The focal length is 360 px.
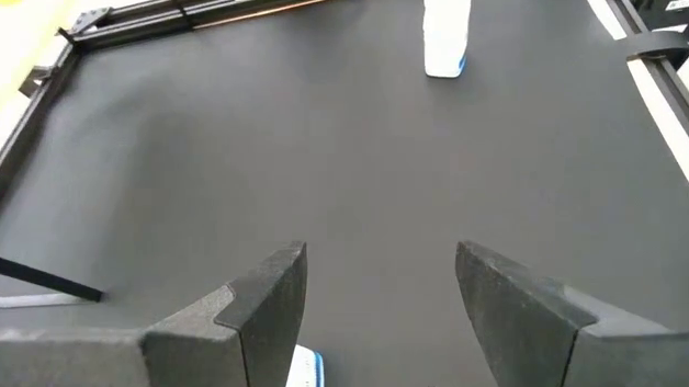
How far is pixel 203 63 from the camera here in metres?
0.482

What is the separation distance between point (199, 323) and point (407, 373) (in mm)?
220

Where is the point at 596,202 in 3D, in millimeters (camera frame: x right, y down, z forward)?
(196, 7, 273)

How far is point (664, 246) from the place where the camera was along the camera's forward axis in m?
0.247

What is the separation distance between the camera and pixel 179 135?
0.421 metres

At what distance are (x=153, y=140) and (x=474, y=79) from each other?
37.3 centimetres

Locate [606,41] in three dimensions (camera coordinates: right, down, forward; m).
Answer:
(0.260, -0.152, 0.348)

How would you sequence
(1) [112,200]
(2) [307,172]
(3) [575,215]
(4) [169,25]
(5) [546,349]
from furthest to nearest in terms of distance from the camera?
(4) [169,25] → (1) [112,200] → (2) [307,172] → (3) [575,215] → (5) [546,349]

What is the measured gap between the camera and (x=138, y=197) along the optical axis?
0.385m

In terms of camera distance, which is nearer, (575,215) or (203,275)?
(575,215)

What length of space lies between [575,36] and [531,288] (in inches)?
15.57

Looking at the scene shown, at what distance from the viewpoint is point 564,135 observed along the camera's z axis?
308mm

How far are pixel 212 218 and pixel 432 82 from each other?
0.866ft

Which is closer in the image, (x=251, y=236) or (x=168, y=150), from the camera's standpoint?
(x=251, y=236)

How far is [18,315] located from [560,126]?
53.7 cm

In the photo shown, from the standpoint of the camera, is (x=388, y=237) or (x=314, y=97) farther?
(x=314, y=97)

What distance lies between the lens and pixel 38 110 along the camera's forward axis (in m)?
0.502

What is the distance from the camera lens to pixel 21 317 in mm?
338

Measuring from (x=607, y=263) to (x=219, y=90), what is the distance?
43.4 cm

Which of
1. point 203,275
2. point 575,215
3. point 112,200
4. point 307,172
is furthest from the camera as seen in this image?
point 112,200

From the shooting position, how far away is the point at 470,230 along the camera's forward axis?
284 mm

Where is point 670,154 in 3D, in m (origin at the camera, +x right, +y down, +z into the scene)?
(0.261, -0.032, 0.279)

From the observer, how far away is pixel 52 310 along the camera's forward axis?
1.096 ft
